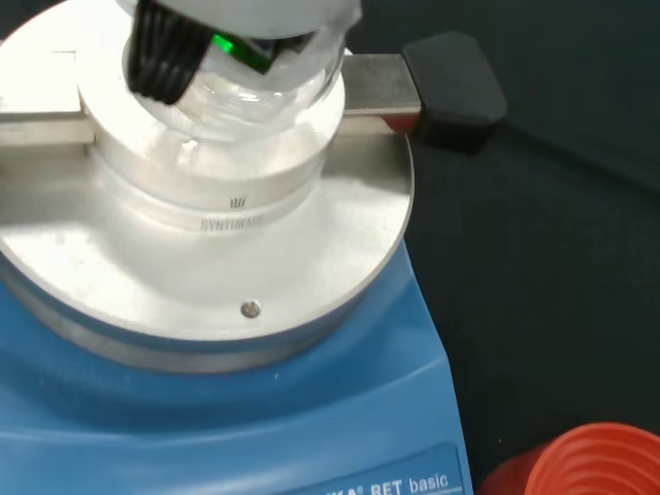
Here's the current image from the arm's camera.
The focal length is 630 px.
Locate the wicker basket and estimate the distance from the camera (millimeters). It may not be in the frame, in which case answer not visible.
not visible
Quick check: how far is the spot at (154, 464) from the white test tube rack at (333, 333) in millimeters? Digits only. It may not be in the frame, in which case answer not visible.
not visible
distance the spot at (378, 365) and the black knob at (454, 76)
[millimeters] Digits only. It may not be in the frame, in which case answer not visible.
102
